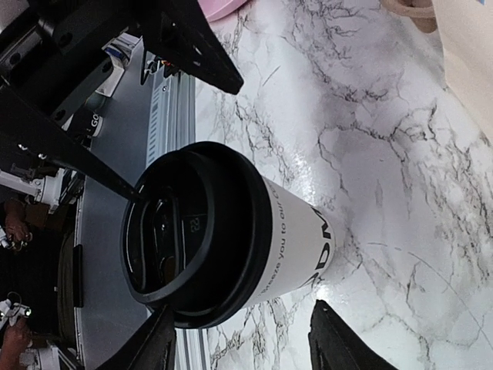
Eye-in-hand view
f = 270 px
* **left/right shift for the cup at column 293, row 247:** right by 2.3 centimeters
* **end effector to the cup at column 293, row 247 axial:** 3.0 centimeters
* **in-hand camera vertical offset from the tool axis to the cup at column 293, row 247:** up by 1.1 centimeters
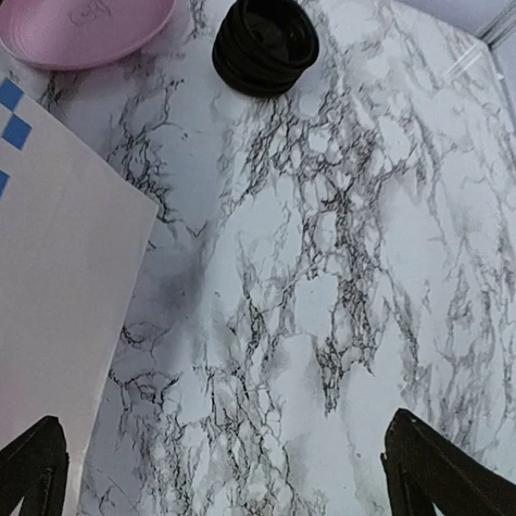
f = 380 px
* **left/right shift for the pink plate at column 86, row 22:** left by 14.7 centimeters
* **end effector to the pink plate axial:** 34.7 centimeters
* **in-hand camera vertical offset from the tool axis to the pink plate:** up by 16.5 centimeters
